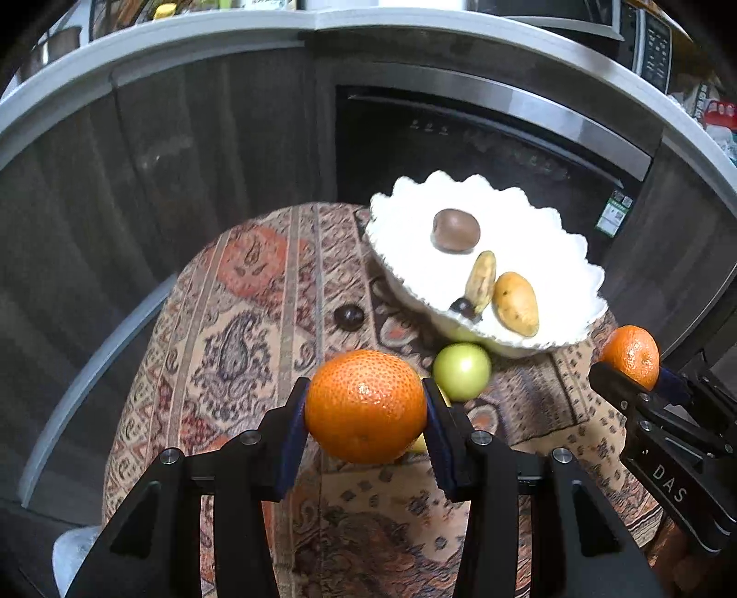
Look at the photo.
How much extra distance from the camera does the spot at pixel [508, 154] have compared with the spot at pixel [243, 315]? In cm, please.
approx. 10.1 centimeters
How much extra distance from the camera does the spot at pixel [150, 430] have compared with the spot at pixel [417, 520]? In cm, please.
approx. 2.5 centimeters
Find the distance between the spot at pixel [446, 191] and the camera. In cm, please.
approx. 35.7 centimeters
Tell me how far it is between the spot at pixel [417, 520] and the spot at pixel [446, 191]. In cm, please.
approx. 38.3 centimeters
Depth reading at the spot at pixel [496, 249]? In cm, please.
approx. 34.6 centimeters
I want to know how far the spot at pixel [132, 198] is from the camera. In cm, please.
approx. 26.1 centimeters
need distance the spot at pixel [132, 198] to the spot at pixel [508, 154]
In cm, please.
approx. 57.7 centimeters
Distance from the spot at pixel [150, 430] to the spot at pixel [496, 249]? In cm, please.
approx. 45.0 centimeters
